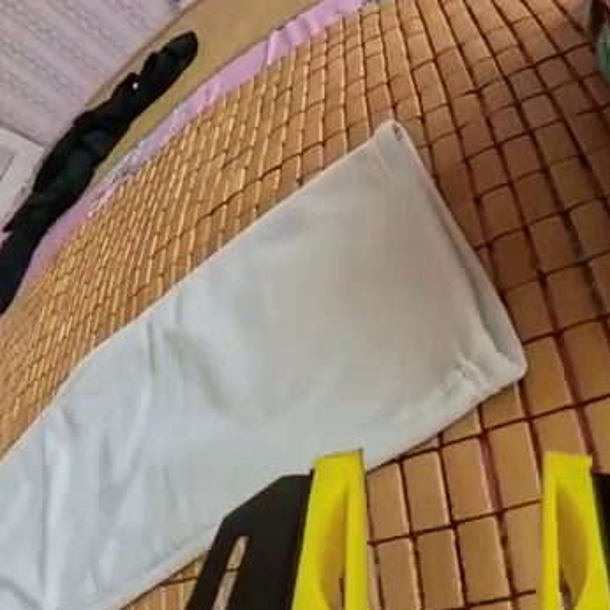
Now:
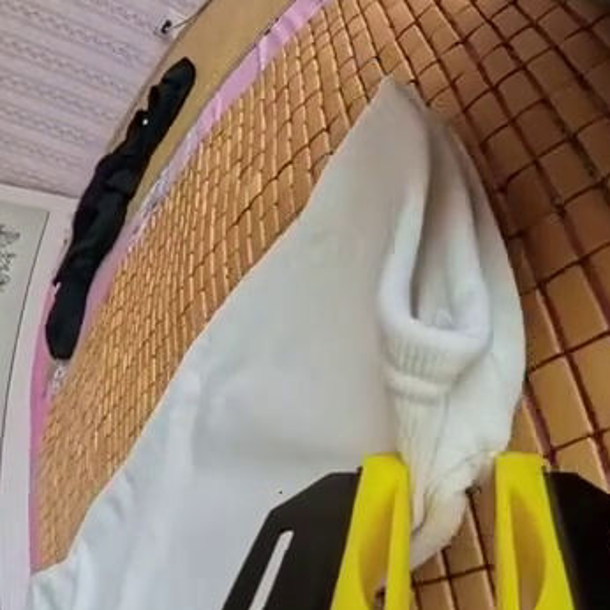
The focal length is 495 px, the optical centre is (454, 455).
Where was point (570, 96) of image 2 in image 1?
[569, 171]
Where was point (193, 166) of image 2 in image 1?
[174, 144]
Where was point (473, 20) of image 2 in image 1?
[490, 73]
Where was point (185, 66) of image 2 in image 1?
[190, 39]
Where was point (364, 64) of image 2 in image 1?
[373, 87]
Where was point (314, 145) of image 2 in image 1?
[307, 156]
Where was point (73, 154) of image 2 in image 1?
[53, 101]
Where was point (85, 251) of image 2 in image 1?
[43, 204]
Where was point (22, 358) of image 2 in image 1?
out of view
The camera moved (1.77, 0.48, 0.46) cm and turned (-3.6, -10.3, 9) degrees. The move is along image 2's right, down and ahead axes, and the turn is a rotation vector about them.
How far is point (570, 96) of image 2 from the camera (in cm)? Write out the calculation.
Match in image 1: (569, 171)
Lens distortion: too large to triangulate
Estimated depth: about 20.3 cm
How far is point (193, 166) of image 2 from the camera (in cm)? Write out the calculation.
Match in image 1: (174, 144)
Lens distortion: too large to triangulate
Estimated depth: about 51.2 cm
